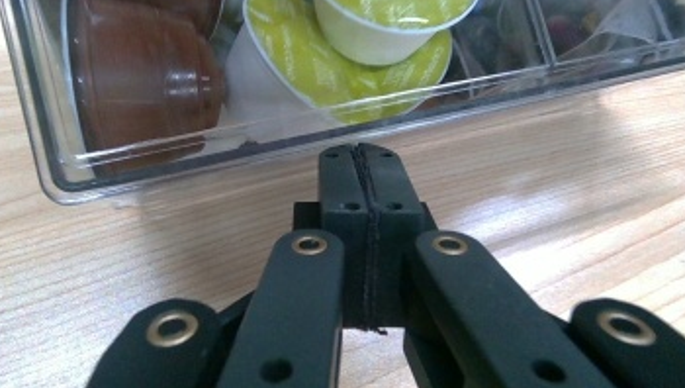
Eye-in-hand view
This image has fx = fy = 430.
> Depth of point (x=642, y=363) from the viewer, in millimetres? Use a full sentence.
The estimated depth of point (x=642, y=363) from the camera is 54 mm.
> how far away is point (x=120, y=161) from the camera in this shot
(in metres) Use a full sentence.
Point (x=120, y=161) has a depth from the camera of 0.092 m.
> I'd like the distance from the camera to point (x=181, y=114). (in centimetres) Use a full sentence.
From the lens, point (x=181, y=114) is about 10.4 cm away.
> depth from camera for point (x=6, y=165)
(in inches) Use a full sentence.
From where the picture was taken, point (x=6, y=165) is about 6.6 in away.
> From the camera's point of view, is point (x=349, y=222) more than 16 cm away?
nope
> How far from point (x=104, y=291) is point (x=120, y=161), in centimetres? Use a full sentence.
Measured in 3D, the distance from point (x=120, y=161) to point (x=104, y=291) is 8.0 cm.
